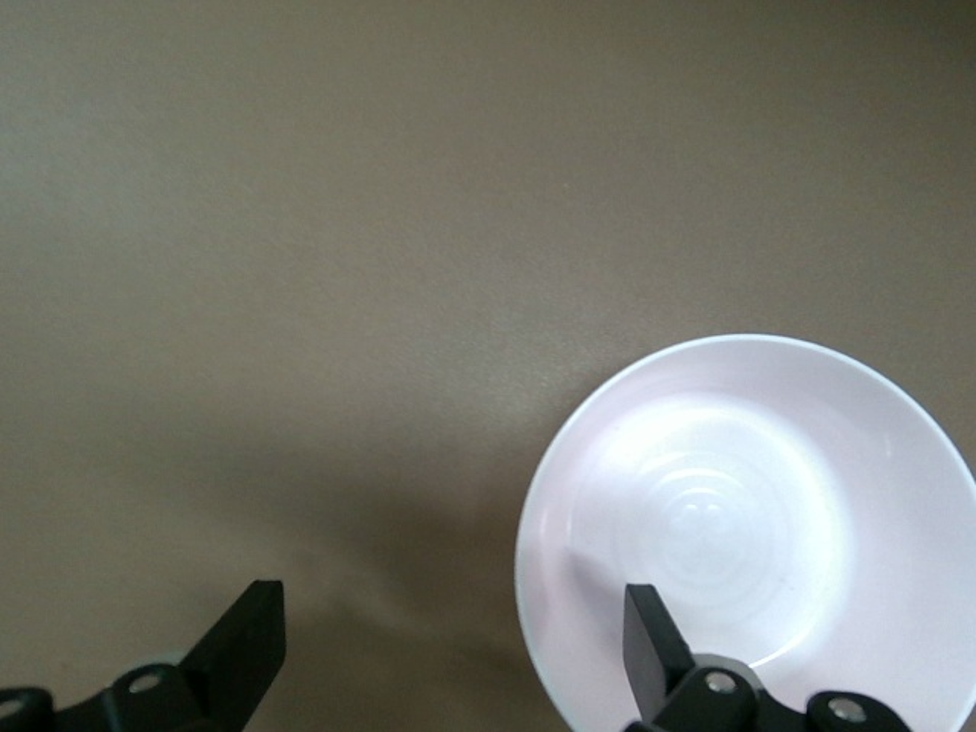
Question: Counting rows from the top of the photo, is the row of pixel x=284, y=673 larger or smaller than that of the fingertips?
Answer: Larger.

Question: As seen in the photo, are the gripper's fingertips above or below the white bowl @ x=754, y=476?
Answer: Below.

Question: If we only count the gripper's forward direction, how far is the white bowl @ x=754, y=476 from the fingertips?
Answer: 3.3 cm.

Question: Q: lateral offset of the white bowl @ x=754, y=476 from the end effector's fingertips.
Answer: Right by 9.7 cm.

